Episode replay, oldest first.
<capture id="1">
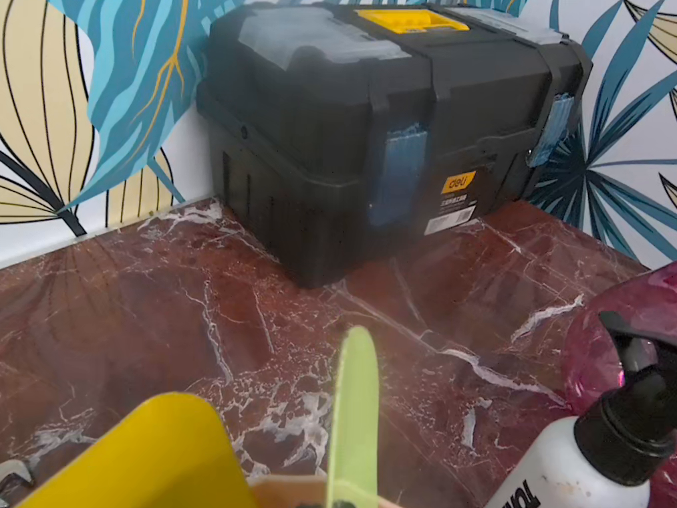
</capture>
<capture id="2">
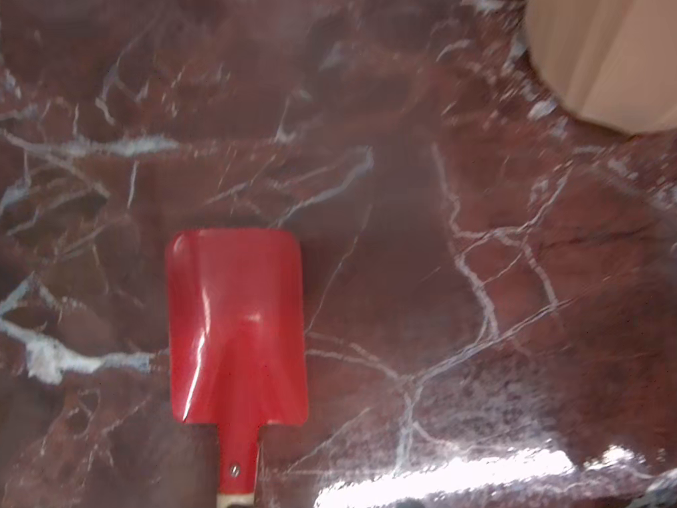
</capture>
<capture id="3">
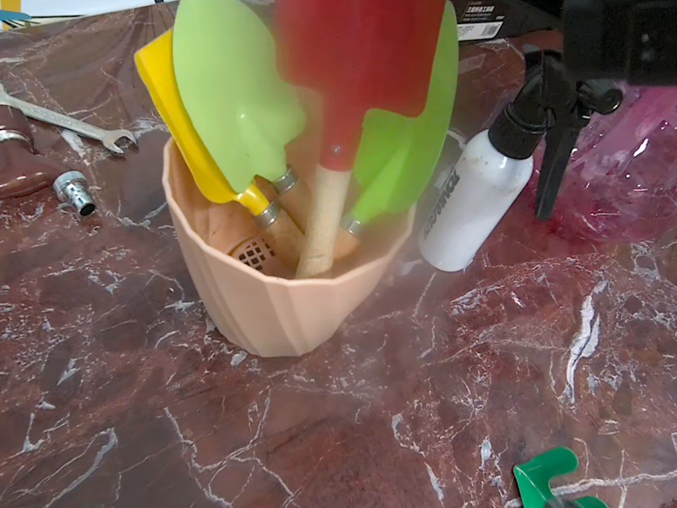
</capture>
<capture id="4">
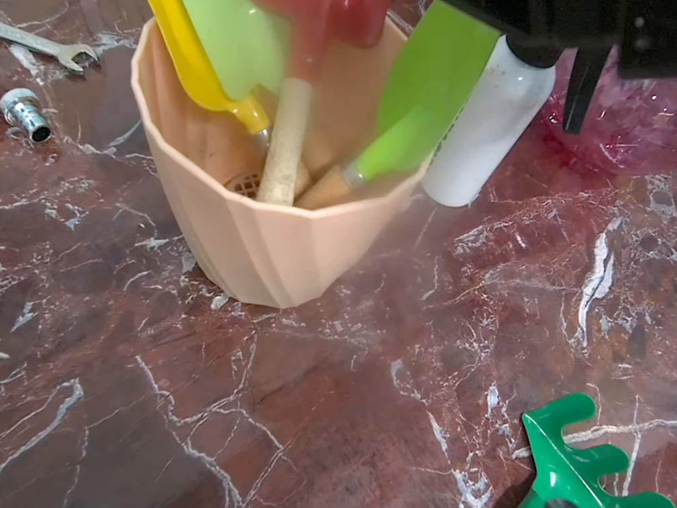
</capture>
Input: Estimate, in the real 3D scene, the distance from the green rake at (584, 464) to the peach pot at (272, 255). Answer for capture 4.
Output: Just about 213 mm.
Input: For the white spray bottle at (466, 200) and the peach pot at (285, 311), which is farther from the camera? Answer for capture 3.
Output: The white spray bottle lies farther out.
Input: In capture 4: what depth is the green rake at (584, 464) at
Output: Somewhere near 260 mm.
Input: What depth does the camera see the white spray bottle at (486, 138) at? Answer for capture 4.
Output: Its depth is about 296 mm.
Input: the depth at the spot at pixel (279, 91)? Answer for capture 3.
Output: Approximately 266 mm.
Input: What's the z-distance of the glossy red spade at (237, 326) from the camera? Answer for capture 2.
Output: About 212 mm from the camera.
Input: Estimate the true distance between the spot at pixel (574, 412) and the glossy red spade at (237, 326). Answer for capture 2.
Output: Around 169 mm.
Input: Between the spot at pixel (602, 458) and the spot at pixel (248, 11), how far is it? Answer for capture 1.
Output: Best guess: 379 mm.
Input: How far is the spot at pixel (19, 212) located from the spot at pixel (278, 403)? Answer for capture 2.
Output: My estimate is 164 mm.
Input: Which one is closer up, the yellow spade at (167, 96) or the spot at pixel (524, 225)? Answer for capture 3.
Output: The yellow spade at (167, 96) is closer to the camera.
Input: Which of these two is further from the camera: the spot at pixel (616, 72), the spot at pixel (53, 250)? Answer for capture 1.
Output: the spot at pixel (616, 72)
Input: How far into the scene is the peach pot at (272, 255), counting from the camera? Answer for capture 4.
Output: Roughly 196 mm from the viewpoint.
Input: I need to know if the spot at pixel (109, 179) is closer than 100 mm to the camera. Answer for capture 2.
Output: No
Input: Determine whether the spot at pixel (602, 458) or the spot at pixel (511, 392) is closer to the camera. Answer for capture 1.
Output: The nearer one is the spot at pixel (602, 458).
